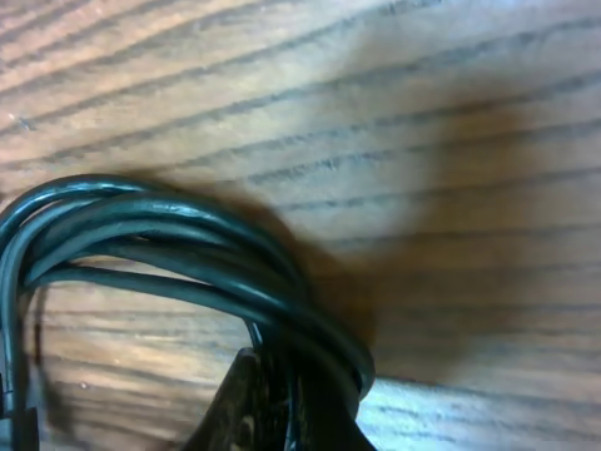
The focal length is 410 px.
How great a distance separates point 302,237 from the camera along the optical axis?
9.5 cm

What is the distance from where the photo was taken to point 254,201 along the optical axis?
96 millimetres

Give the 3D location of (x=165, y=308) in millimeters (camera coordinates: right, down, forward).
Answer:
(-37, 23, 110)

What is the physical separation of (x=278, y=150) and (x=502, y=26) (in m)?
0.050

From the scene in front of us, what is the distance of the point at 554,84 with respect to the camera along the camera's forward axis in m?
0.075

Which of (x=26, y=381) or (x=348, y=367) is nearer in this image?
(x=348, y=367)

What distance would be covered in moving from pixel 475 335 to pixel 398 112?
0.051 meters

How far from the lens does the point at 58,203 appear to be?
0.104 meters

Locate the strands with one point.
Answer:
[145,238]

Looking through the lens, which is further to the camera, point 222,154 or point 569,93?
point 222,154

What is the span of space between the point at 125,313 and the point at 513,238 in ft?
0.331

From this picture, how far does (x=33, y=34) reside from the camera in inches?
3.99

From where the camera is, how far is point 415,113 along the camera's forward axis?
8.2cm

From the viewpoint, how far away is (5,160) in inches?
4.46

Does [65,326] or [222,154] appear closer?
[222,154]

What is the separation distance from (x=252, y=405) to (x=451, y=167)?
0.196 feet

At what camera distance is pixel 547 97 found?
7.6 cm

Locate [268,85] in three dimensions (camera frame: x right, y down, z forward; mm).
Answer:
(-7, -31, 89)
